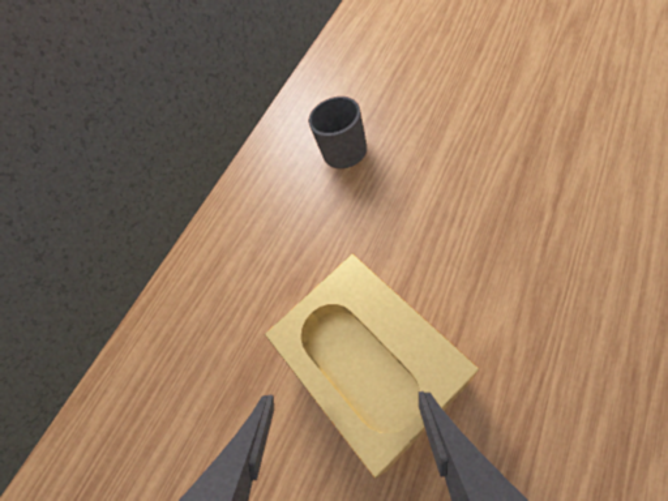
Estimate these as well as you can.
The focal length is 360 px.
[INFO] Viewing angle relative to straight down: 31 deg
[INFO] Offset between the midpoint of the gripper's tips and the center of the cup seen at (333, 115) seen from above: 22.7 cm
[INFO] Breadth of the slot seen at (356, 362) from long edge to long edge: 3.6 cm
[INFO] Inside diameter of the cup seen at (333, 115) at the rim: 4.0 cm
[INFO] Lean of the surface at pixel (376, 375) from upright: 90 deg
